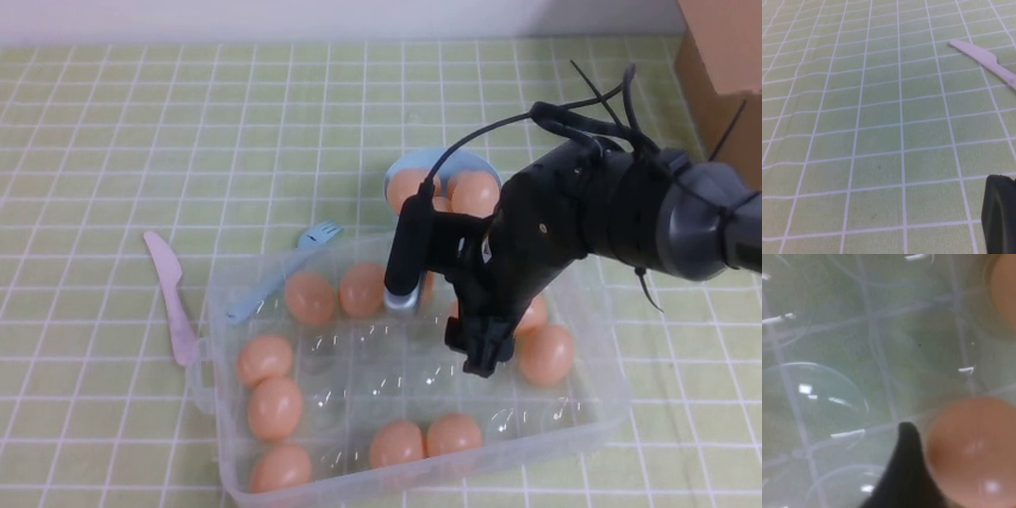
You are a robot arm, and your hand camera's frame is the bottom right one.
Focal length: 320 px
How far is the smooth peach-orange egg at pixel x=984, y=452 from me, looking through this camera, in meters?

~0.119 meters

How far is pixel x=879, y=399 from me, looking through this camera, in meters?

~0.146 meters

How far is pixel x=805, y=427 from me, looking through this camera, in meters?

~0.138 meters

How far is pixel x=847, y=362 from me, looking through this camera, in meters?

~0.140 meters

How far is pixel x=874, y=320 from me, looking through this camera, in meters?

~0.141 meters

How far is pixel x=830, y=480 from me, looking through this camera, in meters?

~0.144 meters

